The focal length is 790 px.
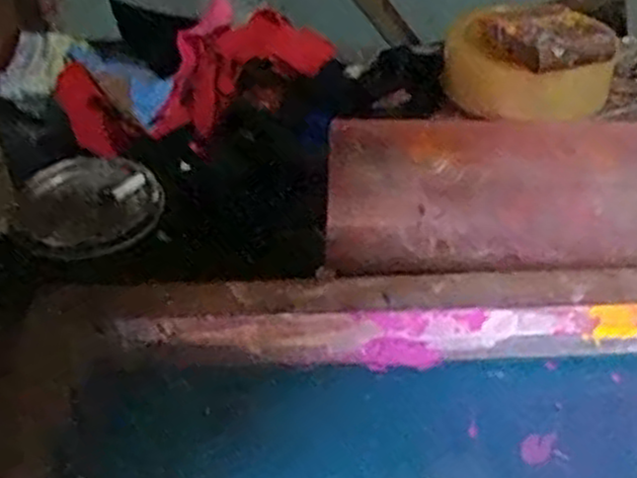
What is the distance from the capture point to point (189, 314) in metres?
0.430

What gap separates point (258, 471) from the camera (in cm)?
39.9

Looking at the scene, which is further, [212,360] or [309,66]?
[309,66]

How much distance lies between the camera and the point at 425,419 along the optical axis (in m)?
0.417

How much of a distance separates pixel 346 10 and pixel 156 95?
0.469 m

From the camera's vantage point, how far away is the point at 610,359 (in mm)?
444

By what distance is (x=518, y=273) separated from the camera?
45.3 centimetres

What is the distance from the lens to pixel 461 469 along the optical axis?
38.9cm

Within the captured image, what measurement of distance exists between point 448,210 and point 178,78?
0.971 ft

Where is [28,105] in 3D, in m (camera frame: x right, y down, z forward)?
(-0.222, -0.102, 0.619)

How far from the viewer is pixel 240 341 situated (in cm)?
43.9

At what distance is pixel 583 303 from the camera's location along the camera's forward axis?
0.428m

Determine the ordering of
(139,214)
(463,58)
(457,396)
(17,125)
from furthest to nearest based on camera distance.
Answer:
(463,58), (17,125), (139,214), (457,396)

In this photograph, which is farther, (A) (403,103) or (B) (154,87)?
(A) (403,103)

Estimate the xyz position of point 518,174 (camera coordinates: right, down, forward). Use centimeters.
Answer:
(12.2, -3.9, 47.8)

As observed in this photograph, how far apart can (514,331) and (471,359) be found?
1.20 inches

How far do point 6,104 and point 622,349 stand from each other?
1.550 feet

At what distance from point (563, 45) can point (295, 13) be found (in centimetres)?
46.3

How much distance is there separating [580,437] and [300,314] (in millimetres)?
160

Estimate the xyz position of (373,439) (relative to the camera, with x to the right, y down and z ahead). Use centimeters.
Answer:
(2.8, 10.4, 40.8)

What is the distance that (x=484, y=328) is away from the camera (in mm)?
434

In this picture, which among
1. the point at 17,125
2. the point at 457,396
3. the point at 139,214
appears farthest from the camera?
the point at 17,125

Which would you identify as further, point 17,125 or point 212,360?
point 17,125
